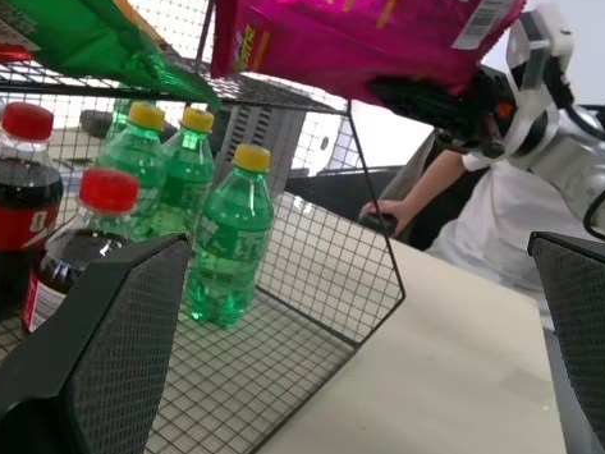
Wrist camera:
| the spot at pixel [157, 354] to the spot at pixel [312, 37] dist (cm) | 23.1 |
| camera depth of the spot at pixel [157, 354] (cm) | 8.5 |
| 3D dist the spot at pixel [266, 406] to the spot at pixel [63, 51] (cm) | 28.0 |
| camera-to-spot at pixel [260, 183] distance (cm) | 40.8 |
| measured depth of the spot at pixel [266, 406] (cm) | 37.3 |
| direct distance the spot at pixel [260, 183]–the spot at pixel [94, 88] (cm) | 20.9 |
| camera depth of the spot at pixel [312, 37] (cm) | 27.6 |
